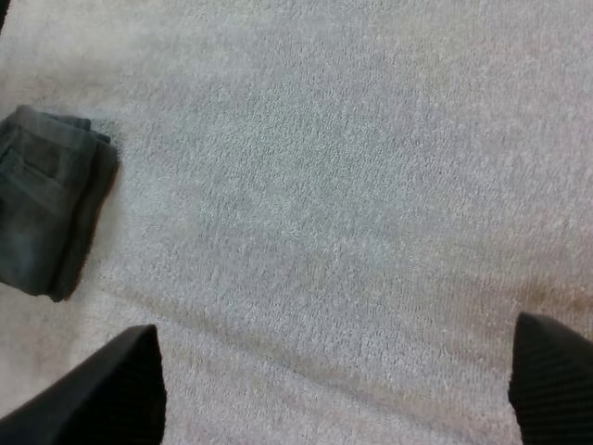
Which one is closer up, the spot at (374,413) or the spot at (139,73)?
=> The spot at (374,413)
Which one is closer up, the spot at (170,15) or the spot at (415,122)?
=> The spot at (415,122)
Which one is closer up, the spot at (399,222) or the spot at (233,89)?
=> The spot at (399,222)
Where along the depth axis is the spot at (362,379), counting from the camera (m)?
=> 0.356 metres
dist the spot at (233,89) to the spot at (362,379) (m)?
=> 0.252 metres
